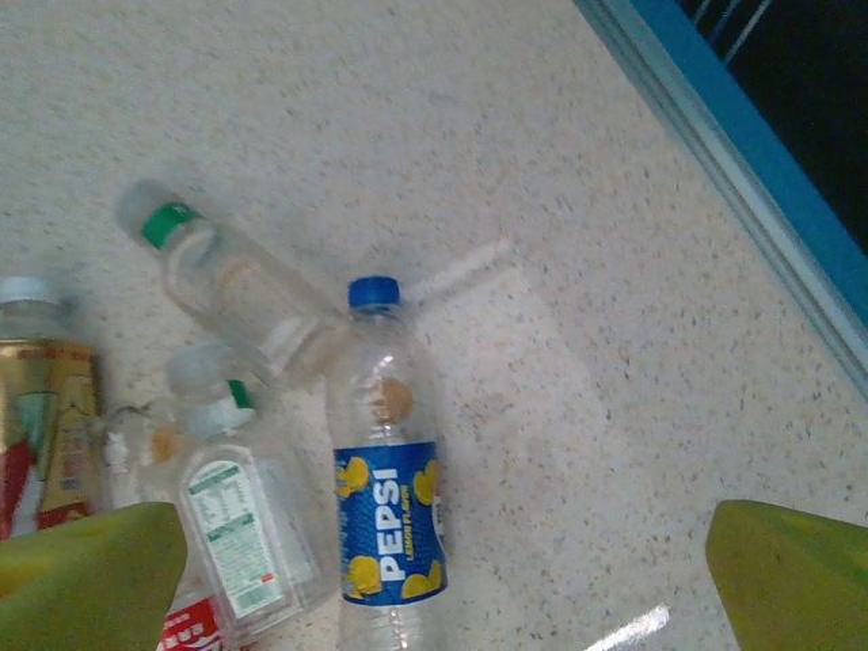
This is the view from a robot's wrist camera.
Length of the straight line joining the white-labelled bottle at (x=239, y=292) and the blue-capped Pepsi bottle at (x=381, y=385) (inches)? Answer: 3.9
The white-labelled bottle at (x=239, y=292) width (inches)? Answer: 2.3
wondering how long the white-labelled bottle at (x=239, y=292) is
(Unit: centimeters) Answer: 16.4
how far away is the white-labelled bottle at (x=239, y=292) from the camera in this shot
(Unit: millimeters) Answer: 300
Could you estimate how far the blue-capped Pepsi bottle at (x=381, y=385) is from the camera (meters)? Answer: 0.279
